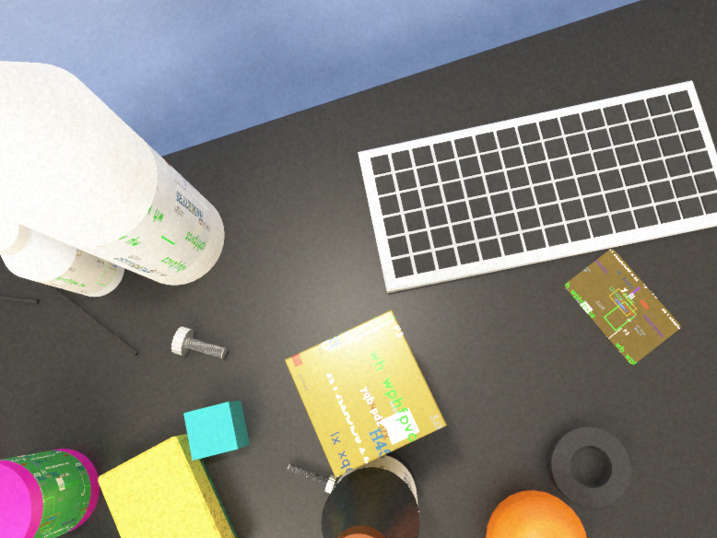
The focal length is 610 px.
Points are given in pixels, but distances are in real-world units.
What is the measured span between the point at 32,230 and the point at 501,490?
0.414 m

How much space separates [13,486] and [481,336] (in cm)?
37.3

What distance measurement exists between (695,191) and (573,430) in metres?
0.227

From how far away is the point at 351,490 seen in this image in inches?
14.08

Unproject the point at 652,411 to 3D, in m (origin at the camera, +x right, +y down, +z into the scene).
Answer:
(0.241, 0.117, 0.500)

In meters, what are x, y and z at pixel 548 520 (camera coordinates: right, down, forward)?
(0.135, 0.179, 0.433)

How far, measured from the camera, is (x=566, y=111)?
539 mm

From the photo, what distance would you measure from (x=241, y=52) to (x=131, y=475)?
442 mm

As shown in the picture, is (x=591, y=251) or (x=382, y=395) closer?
(x=382, y=395)

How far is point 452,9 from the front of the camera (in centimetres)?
70.7

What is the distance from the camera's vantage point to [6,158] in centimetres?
29.6

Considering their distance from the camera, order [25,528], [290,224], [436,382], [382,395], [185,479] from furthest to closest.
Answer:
1. [290,224]
2. [436,382]
3. [185,479]
4. [25,528]
5. [382,395]

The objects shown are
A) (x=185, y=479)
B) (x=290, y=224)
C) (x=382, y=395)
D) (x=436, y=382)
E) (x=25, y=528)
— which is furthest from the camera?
(x=290, y=224)

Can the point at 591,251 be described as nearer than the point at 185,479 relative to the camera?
No

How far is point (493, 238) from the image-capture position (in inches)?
20.58

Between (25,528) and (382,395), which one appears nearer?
(382,395)

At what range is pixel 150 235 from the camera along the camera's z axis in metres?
0.422

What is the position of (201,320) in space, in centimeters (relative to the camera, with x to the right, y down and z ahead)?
(-14.0, 4.6, 54.2)

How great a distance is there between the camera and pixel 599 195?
0.520 m

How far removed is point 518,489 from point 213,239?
12.97 inches

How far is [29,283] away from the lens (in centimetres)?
56.1

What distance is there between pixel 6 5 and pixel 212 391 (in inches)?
14.38

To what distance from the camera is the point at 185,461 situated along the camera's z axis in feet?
1.592
